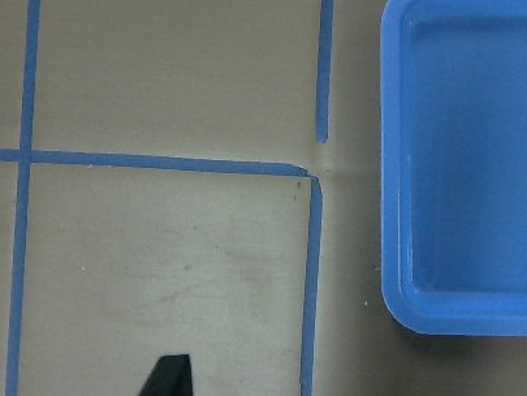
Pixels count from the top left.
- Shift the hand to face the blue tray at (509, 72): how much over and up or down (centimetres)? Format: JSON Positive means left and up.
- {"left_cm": -12.5, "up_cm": 7.7}
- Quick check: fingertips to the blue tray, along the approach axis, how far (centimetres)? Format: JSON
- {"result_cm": 32.8}
